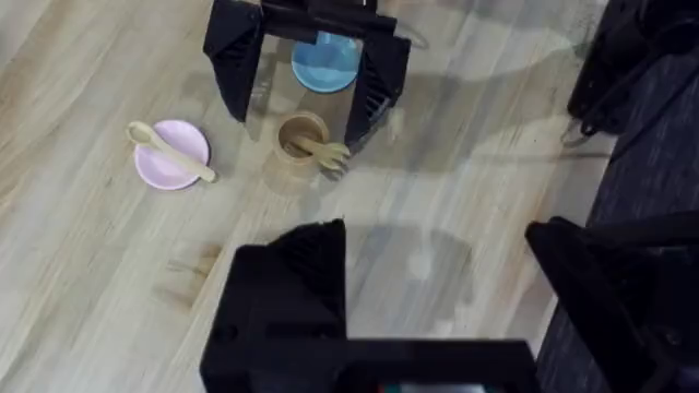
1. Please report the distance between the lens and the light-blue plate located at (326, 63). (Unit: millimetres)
467
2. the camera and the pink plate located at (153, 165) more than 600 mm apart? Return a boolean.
False
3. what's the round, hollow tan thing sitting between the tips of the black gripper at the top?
it's a small cup with a utensil in it.
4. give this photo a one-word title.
tableware
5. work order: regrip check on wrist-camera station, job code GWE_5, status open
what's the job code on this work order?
it's GWE_5
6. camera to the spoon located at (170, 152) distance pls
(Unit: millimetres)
434
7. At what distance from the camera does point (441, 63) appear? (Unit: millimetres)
478
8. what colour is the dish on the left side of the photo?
it's a light pink.
